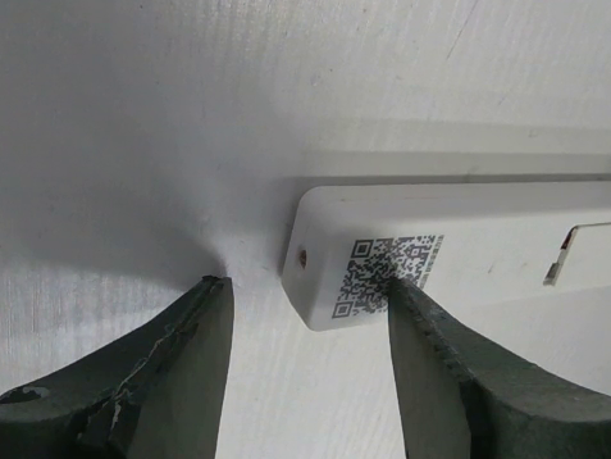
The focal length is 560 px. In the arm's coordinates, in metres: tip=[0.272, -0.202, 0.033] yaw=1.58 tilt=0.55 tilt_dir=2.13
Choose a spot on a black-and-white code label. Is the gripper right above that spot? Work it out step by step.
Black-and-white code label: pixel (396, 257)
Going straight down, the gripper lands at: (310, 292)
Offset right in the image ≈ 0.020 m
Offset up in the image ≈ 0.011 m
Image right, in the arm's axes = (cos(yaw), sin(yaw)) = (cos(1.58), sin(1.58)) = (-0.009, 1.000)
Image up, in the arm's axes = (-sin(yaw), cos(yaw)) = (-1.000, -0.009)
Move = offset right × image right + offset up × image up = 0.020 × (-0.009, 1.000) + 0.011 × (-1.000, -0.009) = (-0.011, 0.020) m
Target = tip + move = (0.272, -0.202) + (-0.011, 0.020) = (0.261, -0.182) m
Distance to move = √((-0.011)² + 0.020²) = 0.023 m
Lined up (within 0.02 m)? 0.023 ≥ 0.02, so no
